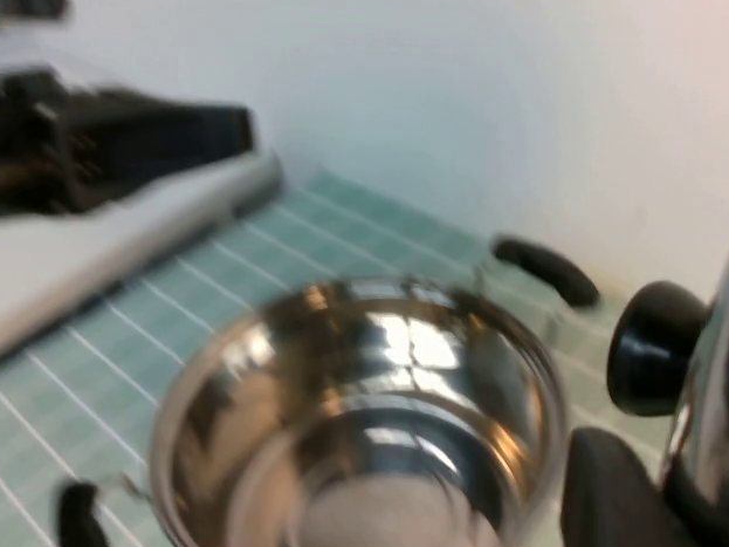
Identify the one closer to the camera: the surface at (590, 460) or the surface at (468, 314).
the surface at (590, 460)
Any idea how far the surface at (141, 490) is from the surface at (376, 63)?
42.7 cm
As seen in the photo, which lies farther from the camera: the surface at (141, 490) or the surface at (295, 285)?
the surface at (295, 285)
